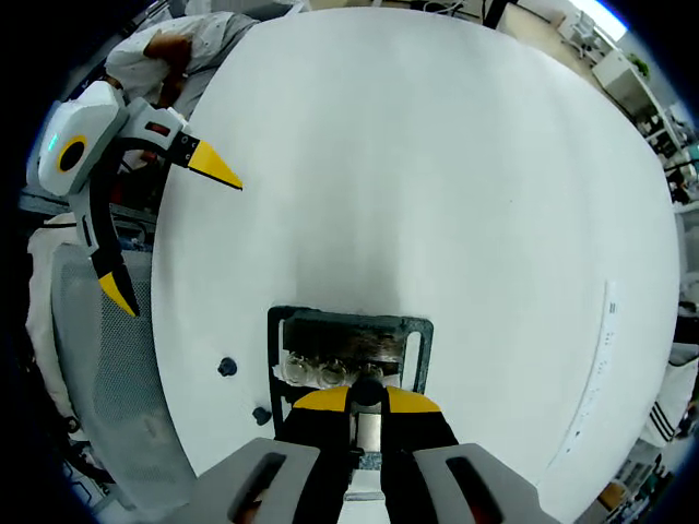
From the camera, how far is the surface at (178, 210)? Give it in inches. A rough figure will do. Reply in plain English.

About 8 inches from the camera.

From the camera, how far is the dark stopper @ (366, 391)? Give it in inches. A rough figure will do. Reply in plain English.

About 4 inches from the camera.

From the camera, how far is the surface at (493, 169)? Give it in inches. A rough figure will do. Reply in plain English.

About 7 inches from the camera.

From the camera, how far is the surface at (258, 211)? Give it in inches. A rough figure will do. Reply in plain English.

About 7 inches from the camera.

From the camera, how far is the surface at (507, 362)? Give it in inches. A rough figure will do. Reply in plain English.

About 7 inches from the camera.

